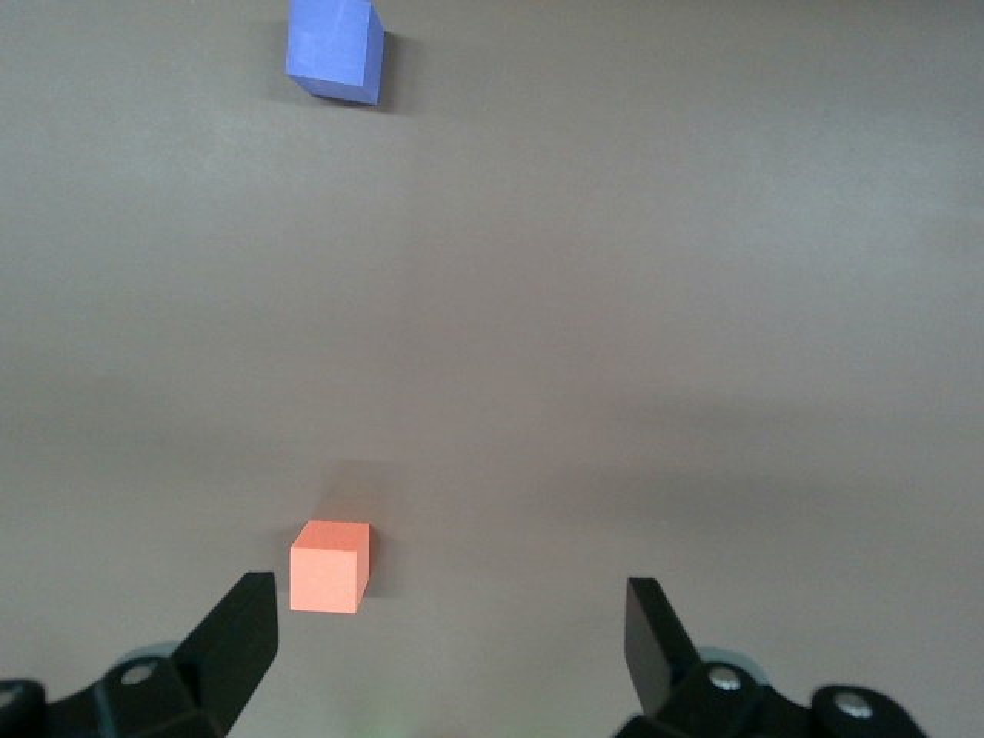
For someone behind the camera facing the same way, is the purple block located at [334, 51] on their left-hand side?
Answer: Yes.
Sweeping a ruler's edge top-to-bottom across the picture, which object does it meet first, the orange block located at [331, 568] or the purple block located at [334, 51]?
Answer: The purple block.
Tearing strips off a print of this image starting at its top, which of the orange block located at [331, 568] or the purple block located at [334, 51] is torn away first?
Answer: The purple block.
